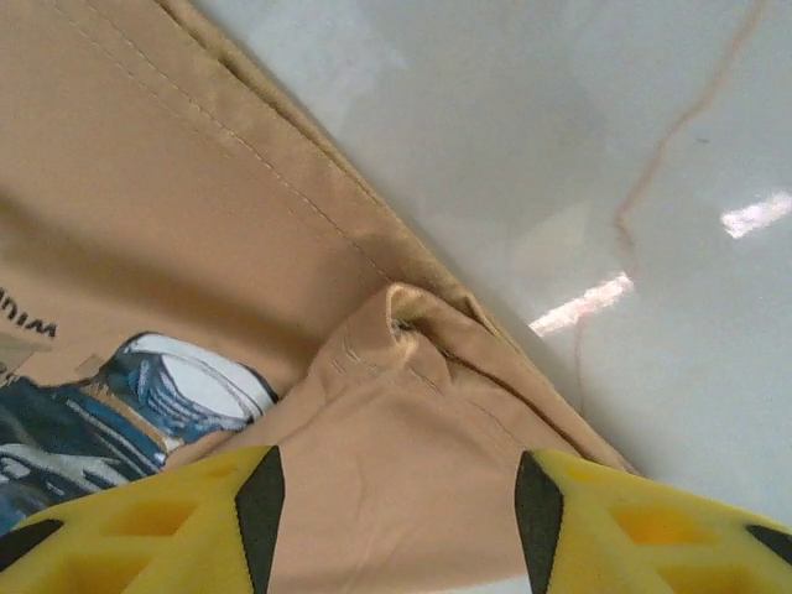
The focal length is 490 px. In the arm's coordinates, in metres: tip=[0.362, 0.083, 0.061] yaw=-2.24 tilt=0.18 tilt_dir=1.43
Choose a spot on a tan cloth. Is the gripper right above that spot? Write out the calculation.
Tan cloth: at (177, 204)
Where the gripper would land: (423, 345)
Error right in the picture ~ -0.064 m
Error up in the picture ~ 0.034 m
Picture right, in the arm's axes = (cos(yaw), sin(yaw)) = (cos(-2.24), sin(-2.24)) = (-0.620, -0.784)
Picture up, in the arm's axes = (-sin(yaw), cos(yaw)) = (0.784, -0.620)
Move = error right * picture right + error up * picture up = -0.064 * (-0.620, -0.784) + 0.034 * (0.784, -0.620) = (0.066, 0.029) m
Goal = tip + move = (0.362, 0.083) + (0.066, 0.029) = (0.428, 0.112) m
Distance to move = sqrt(0.066**2 + 0.029**2) = 0.072 m
Lined up (within 0.02 m)? 0.072 >= 0.02, so no
